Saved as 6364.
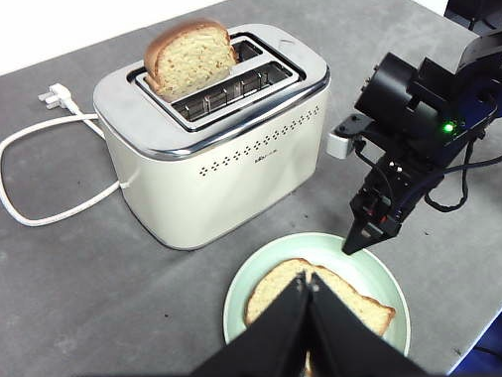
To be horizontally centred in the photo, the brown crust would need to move right.
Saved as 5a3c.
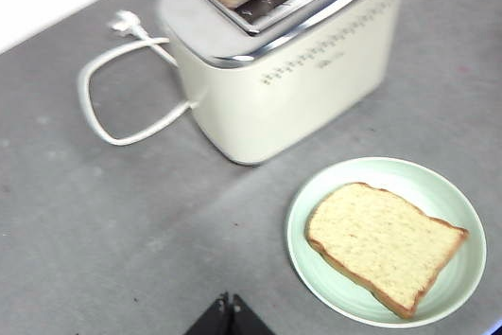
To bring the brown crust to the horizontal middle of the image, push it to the left.
